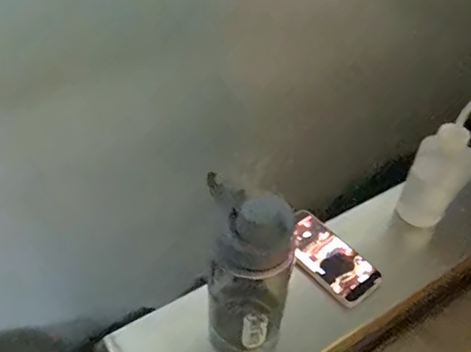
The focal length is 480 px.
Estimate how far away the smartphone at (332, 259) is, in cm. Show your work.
Edge pixels: (294, 213), (379, 285)
Physical size parallel to the image plane ≈ 16.4 cm
Apparent size = sqrt((379 - 294)^2 + (285 - 213)^2) = 111 px
Depth = focal length * physical size / apparent size = 480 * 16.4 / 111 = 70.9 cm
